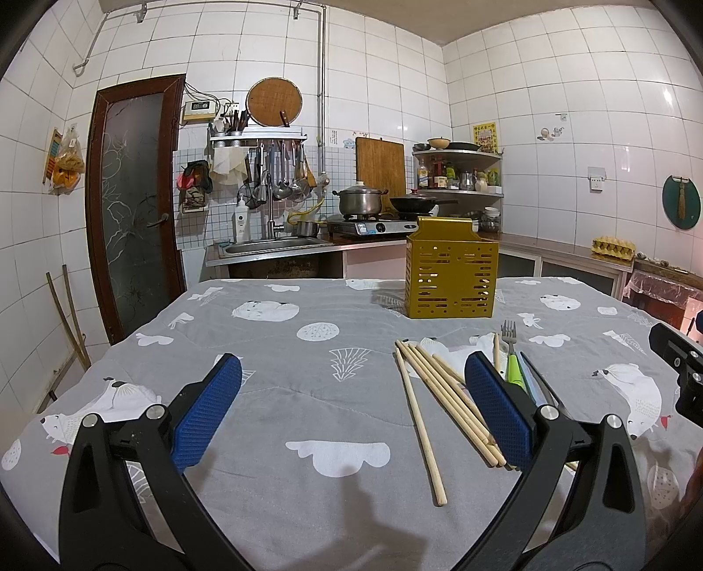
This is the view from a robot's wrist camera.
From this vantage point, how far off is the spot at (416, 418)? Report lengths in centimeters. 21.3
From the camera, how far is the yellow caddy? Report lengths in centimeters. 42.1
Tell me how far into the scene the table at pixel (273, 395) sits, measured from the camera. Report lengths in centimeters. 24.7
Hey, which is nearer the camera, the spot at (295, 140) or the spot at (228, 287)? spot at (228, 287)
